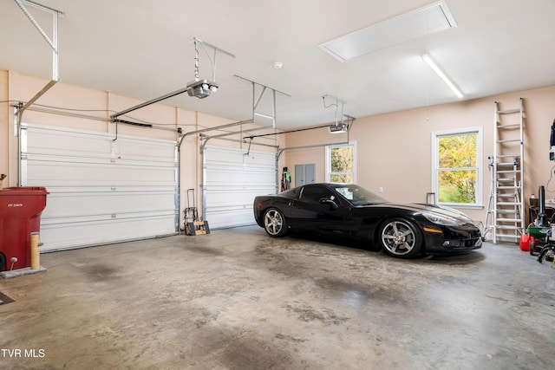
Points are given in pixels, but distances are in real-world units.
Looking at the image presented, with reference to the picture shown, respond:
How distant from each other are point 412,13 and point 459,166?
449cm

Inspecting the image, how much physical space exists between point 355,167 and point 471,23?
4.86 metres

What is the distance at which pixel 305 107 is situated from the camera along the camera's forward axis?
668 cm

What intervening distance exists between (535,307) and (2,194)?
19.0ft

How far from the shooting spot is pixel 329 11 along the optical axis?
9.74 ft

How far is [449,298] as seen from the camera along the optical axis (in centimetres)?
269

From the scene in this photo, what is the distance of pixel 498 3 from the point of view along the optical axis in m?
2.84

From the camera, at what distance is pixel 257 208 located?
6.32 metres

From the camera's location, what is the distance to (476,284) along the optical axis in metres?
3.07

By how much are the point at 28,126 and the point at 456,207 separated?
8.37 m

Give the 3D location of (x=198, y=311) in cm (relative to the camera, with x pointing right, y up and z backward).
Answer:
(-68, -109, -243)

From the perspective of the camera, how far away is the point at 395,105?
258 inches

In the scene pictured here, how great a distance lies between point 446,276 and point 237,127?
21.4ft

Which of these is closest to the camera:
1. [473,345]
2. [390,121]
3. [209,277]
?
[473,345]

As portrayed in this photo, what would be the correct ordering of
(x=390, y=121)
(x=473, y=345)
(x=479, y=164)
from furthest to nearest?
(x=390, y=121)
(x=479, y=164)
(x=473, y=345)

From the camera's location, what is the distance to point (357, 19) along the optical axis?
3.11m

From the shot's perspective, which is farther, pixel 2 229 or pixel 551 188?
pixel 551 188

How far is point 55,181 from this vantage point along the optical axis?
495cm

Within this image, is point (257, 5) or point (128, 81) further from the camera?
point (128, 81)

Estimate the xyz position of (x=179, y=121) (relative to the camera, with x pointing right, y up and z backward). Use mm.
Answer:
(-2359, 1531, -6836)

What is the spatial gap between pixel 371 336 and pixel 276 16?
3.16 m

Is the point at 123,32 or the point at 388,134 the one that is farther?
the point at 388,134

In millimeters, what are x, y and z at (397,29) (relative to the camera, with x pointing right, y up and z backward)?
(1394, 1801, -3281)
